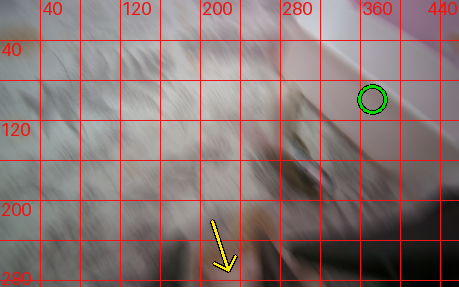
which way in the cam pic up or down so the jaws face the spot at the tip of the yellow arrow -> Down
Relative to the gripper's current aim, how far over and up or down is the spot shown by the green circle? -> 148 mm to the right and 59 mm up
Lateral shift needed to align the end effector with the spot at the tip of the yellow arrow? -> 5 mm to the right
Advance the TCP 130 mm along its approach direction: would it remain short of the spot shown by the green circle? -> No
